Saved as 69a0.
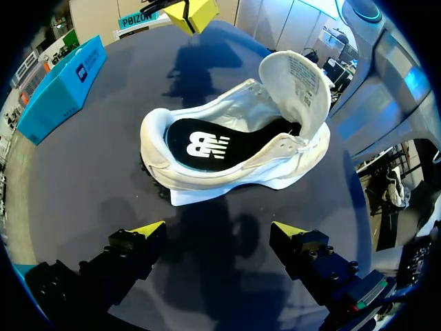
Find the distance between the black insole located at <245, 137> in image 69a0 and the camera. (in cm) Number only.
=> 17.2
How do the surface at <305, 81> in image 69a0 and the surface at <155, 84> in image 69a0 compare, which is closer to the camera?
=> surface at <305, 81> in image 69a0
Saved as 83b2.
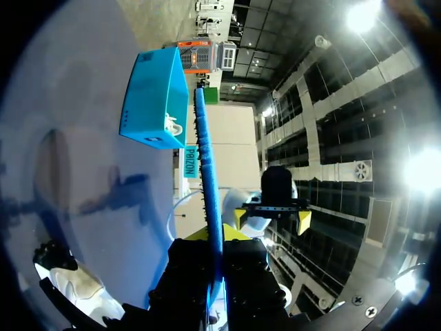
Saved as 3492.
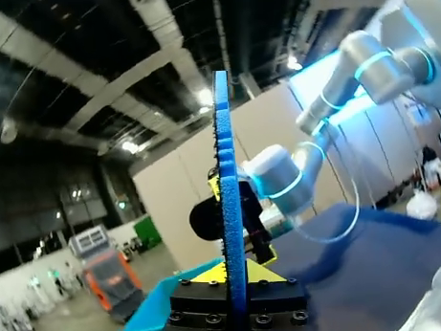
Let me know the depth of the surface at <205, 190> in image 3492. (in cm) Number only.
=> 253.4
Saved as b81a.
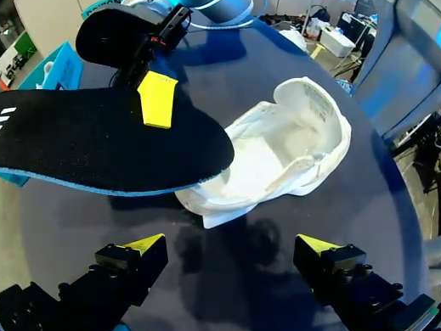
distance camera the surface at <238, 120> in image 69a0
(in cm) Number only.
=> 17.8
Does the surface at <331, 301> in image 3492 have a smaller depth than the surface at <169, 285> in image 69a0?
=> nope
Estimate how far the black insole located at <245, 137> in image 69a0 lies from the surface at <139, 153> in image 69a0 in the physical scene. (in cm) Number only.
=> 16.6
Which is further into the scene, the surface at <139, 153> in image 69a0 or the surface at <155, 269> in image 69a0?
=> surface at <139, 153> in image 69a0
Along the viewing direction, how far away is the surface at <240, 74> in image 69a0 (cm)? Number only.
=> 30.4
